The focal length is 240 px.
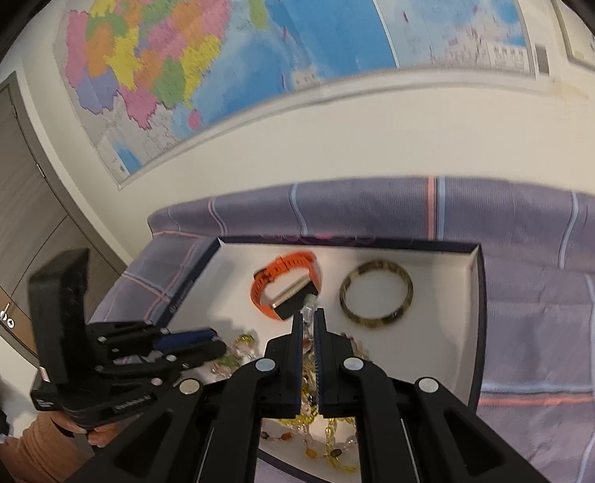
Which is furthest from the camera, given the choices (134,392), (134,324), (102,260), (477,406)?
(102,260)

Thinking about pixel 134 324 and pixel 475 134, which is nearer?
pixel 475 134

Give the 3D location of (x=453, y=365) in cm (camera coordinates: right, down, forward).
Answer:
(10.5, 8.2, 12.3)

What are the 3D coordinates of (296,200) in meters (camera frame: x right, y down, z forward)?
(-0.001, -0.051, 0.297)

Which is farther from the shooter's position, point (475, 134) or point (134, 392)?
point (475, 134)

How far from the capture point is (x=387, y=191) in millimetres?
234

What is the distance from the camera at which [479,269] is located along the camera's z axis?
0.138 meters

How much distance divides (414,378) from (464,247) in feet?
0.344

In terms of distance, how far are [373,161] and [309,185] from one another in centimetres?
8.5

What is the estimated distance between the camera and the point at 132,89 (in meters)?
0.291

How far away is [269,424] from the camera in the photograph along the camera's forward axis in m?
0.141

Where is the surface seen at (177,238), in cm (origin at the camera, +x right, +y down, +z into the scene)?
(-23.4, -0.8, 43.2)

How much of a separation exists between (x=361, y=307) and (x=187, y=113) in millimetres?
341

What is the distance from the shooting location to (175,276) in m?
0.337

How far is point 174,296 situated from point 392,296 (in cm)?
23.6

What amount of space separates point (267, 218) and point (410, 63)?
26.3cm

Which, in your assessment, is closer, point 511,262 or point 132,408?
point 132,408

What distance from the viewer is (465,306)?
14.7cm

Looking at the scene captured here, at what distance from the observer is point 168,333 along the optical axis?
18.1cm

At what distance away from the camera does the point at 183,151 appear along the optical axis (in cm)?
36.0

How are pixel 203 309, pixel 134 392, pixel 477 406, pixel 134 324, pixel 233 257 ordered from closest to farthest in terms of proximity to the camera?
pixel 477 406 → pixel 134 392 → pixel 134 324 → pixel 203 309 → pixel 233 257

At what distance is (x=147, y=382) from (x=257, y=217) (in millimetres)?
266

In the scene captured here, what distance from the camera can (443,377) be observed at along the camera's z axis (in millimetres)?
120
